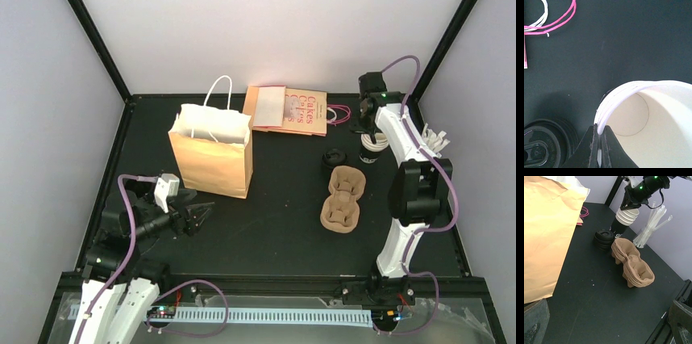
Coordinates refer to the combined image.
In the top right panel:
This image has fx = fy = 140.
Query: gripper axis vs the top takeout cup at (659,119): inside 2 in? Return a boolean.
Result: false
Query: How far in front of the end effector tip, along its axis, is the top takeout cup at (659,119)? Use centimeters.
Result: 4.4
